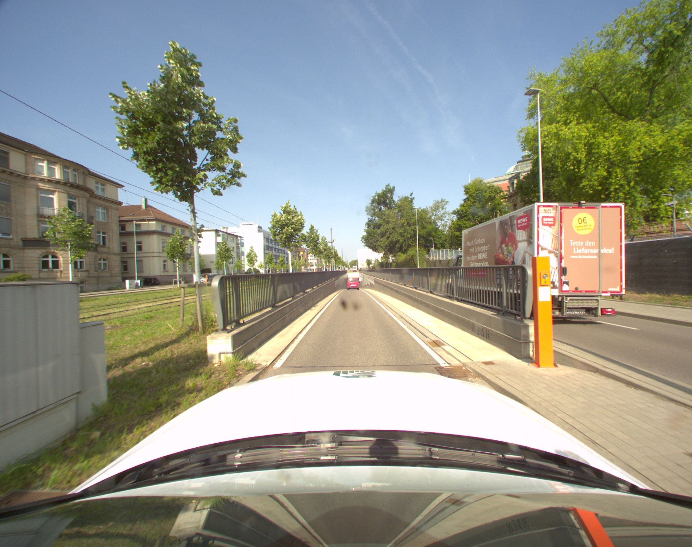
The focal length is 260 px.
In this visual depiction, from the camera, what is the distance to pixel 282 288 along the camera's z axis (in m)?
8.58

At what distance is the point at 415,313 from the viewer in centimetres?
974

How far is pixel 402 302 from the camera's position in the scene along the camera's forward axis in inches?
539

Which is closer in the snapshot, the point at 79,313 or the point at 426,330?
the point at 79,313

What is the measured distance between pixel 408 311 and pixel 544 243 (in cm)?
532

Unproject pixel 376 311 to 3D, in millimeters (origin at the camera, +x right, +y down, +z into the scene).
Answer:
(1038, 1618, 10708)

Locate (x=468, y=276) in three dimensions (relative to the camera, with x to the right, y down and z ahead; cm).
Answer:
(309, 12, 679)

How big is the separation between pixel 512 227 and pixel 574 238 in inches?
56.9

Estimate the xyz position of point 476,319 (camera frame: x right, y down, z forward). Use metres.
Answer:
(2.87, 1.06, 5.89)

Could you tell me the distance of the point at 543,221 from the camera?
6.00m

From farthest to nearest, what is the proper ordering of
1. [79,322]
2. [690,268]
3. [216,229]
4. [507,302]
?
[216,229] > [690,268] > [507,302] > [79,322]

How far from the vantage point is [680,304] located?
8.06 meters

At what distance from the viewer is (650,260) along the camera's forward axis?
994 cm

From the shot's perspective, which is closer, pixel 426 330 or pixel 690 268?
pixel 426 330

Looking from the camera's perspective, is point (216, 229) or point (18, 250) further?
point (216, 229)

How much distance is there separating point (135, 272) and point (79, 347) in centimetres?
4770

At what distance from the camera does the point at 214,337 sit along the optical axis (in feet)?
17.5

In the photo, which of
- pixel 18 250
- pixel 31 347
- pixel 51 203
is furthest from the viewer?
pixel 51 203

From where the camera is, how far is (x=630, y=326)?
6119 mm

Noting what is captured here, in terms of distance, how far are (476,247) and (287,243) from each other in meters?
10.6

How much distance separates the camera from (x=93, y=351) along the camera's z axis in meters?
2.67

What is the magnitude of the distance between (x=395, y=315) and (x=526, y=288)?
4233 millimetres

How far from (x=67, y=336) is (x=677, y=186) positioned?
33270 millimetres
